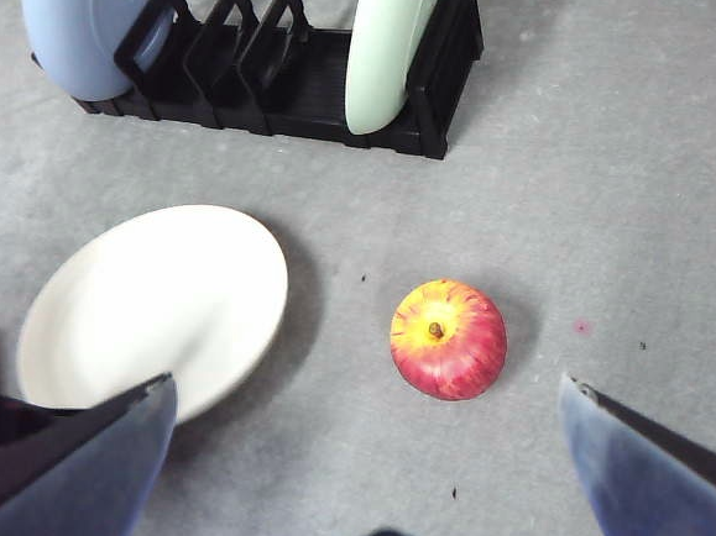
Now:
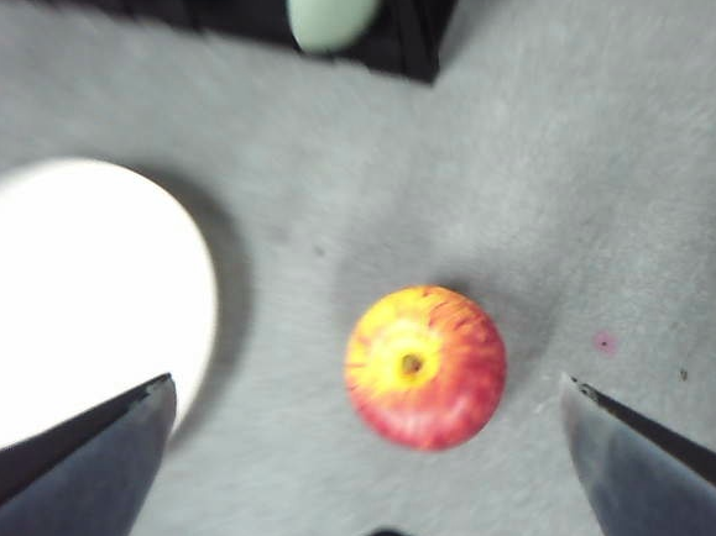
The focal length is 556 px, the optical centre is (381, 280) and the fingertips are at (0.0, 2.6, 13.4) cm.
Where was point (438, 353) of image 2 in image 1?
[455, 318]
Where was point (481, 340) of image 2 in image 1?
[484, 308]
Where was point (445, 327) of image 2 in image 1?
[458, 301]
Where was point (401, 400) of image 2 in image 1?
[430, 352]
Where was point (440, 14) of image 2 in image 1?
[447, 109]
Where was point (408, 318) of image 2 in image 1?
[432, 298]
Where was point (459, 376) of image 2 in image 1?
[469, 331]
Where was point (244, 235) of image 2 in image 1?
[305, 270]
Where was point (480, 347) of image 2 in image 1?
[484, 312]
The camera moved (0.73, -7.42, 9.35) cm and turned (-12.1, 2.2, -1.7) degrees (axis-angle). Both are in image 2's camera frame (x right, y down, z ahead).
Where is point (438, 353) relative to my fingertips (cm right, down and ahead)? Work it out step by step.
Match in image 1: (455, 318)
Lens distortion: small
With the camera's turn undone = (455, 318) rotated by (12.1, -2.2, 1.7) degrees = (434, 202)
Disparity in y = 202 - 353 = -151 px
Pixels from centre = 202 - 280 = -78 px
Depth = (focal length · move down - pixels from centre · move ahead) / disparity = (556 · (-7.42) - (-78) · 9.35) / (-151) = (-4125.52 - (-729.3)) / (-151) = -3396.22 / (-151) = 22.5 cm
Right of the camera = (x - centre x) · depth / focal length = (438 - 381) · 22.5 / 556 = 2.3 cm
Down from the camera = (y - centre y) · depth / focal length = (353 - 280) · 22.5 / 556 = 3.0 cm
From the fingertips = (right, down, depth) - fingertips = (2.3, 3.0, 22.5) - (0.0, 2.6, 13.4) = (2.3, 0.4, 9.1) cm
Between the fingers? no
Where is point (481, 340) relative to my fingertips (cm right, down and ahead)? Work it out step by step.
Match in image 1: (484, 308)
Lens distortion: small
With the camera's turn undone = (484, 308) rotated by (12.1, -2.2, 1.7) degrees = (464, 193)
Disparity in y = 193 - 340 = -147 px
Pixels from centre = 193 - 280 = -87 px
Depth = (focal length · move down - pixels from centre · move ahead) / disparity = (556 · (-7.42) - (-87) · 9.35) / (-147) = (-4125.52 - (-813.45)) / (-147) = -3312.07 / (-147) = 22.5 cm
Right of the camera = (x - centre x) · depth / focal length = (481 - 381) · 22.5 / 556 = 4.0 cm
Down from the camera = (y - centre y) · depth / focal length = (340 - 280) · 22.5 / 556 = 2.4 cm
From the fingertips = (right, down, depth) - fingertips = (4.0, 2.4, 22.5) - (0.0, 2.6, 13.4) = (4.0, -0.2, 9.1) cm
Between the fingers? no
